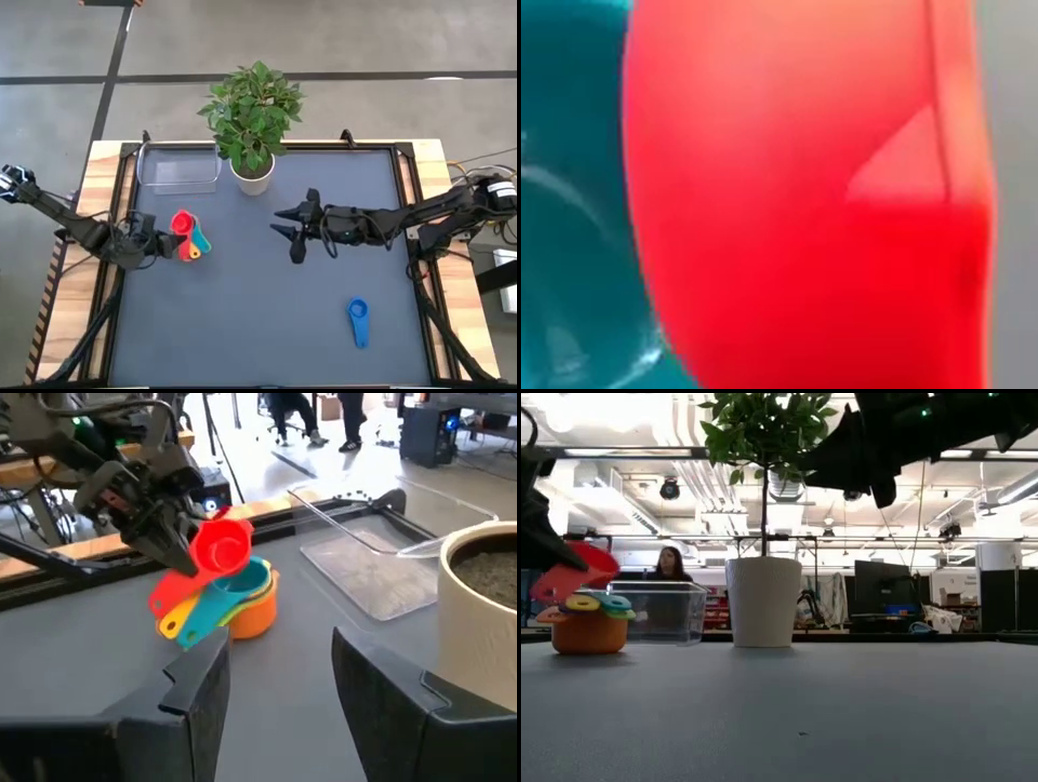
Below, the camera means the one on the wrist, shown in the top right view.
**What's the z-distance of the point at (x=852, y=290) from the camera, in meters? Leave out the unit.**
0.081

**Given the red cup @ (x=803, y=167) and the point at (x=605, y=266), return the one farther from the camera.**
point at (x=605, y=266)

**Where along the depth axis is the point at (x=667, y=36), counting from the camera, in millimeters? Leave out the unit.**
89

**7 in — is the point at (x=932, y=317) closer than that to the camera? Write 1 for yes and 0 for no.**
1

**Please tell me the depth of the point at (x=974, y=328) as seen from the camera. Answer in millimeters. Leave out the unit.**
76

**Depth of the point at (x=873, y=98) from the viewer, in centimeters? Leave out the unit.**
7.8

